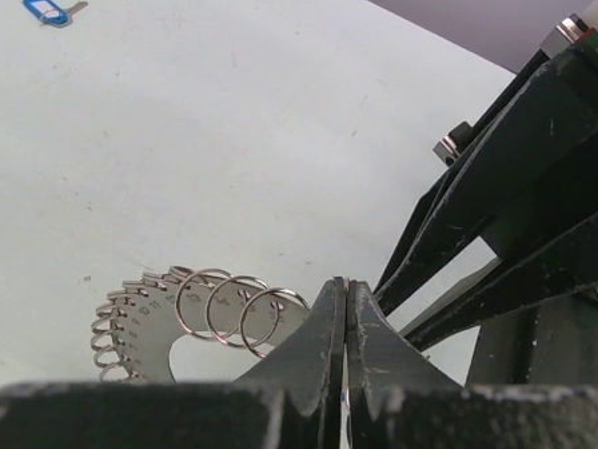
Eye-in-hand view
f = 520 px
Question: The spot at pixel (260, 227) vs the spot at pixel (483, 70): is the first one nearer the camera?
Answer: yes

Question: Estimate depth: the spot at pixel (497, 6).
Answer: I'd estimate 68.0 cm.

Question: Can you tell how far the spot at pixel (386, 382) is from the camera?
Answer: Roughly 7.7 cm from the viewpoint.

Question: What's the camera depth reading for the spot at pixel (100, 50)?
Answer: Close to 48.9 cm.

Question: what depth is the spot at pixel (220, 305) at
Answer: 19.1 cm.

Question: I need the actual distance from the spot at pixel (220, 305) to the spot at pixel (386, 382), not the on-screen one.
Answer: About 12.2 cm apart.

